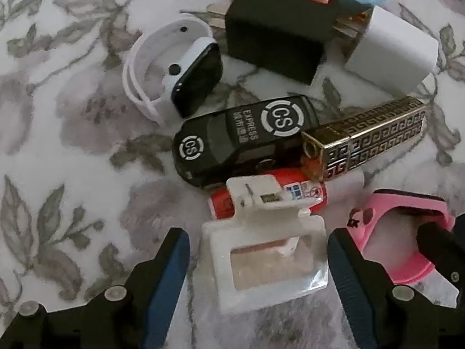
Judging by the image, how wide do you think the white frame-shaped clip at [267, 213] is? Answer: 4.5 cm
Which one is farther, camera-wise: the white frame-shaped clip at [267, 213] or the white smartwatch at [187, 82]? Answer: The white smartwatch
